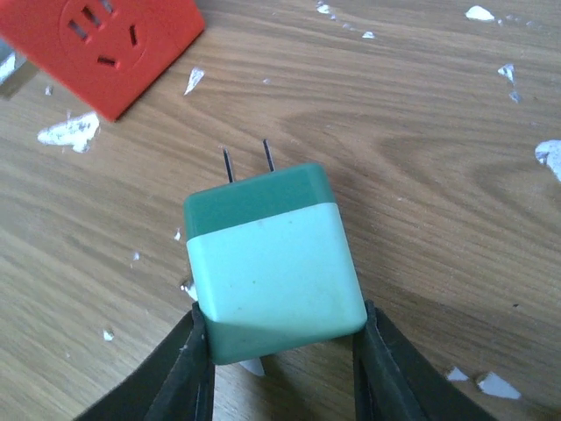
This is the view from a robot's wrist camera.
* **the green plug at (x=272, y=262) range from camera:** 8.4 cm
* **viewer distance to the red socket cube at (x=106, y=44):** 12.1 cm
* **farthest of the point at (x=311, y=314) and the point at (x=275, y=102):** The point at (x=275, y=102)
* **lens-to-point at (x=436, y=156) distance:** 11.1 cm
* **distance camera to the point at (x=120, y=87):** 13.5 cm
* **the point at (x=181, y=342) observed depth:** 7.6 cm
